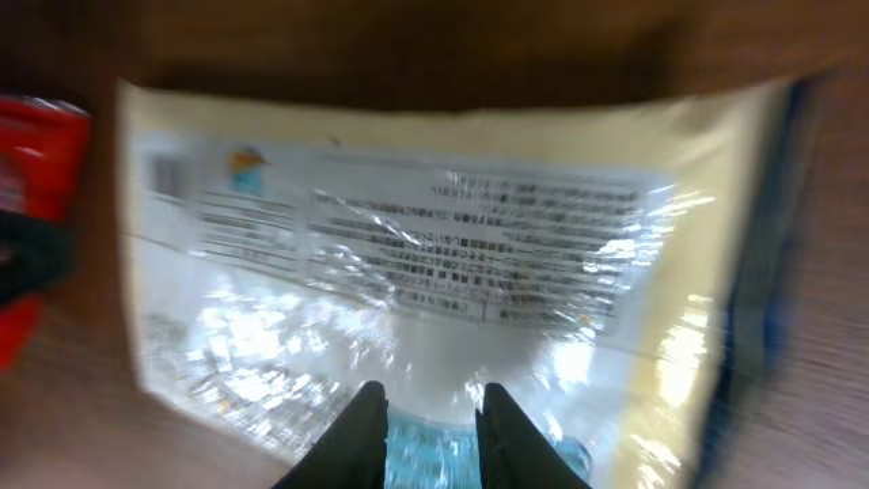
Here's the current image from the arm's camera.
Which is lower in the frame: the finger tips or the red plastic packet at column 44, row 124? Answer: In the frame, the finger tips appear lower than the red plastic packet at column 44, row 124.
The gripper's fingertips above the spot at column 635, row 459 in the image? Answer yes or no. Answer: Yes.
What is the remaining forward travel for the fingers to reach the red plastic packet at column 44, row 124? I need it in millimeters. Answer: Looks like 132 millimeters.
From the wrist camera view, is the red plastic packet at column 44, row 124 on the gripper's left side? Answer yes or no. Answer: Yes
